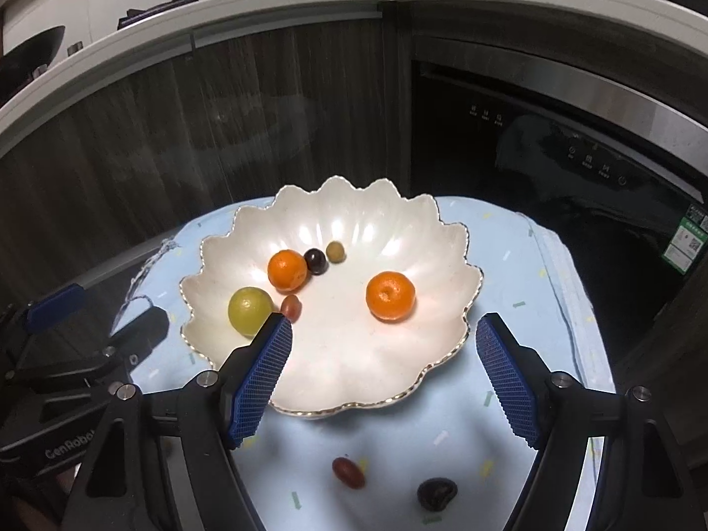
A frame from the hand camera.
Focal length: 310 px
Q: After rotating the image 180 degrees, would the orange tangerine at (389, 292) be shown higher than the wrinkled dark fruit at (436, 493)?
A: no
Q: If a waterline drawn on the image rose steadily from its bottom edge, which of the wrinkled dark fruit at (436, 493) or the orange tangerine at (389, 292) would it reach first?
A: the wrinkled dark fruit
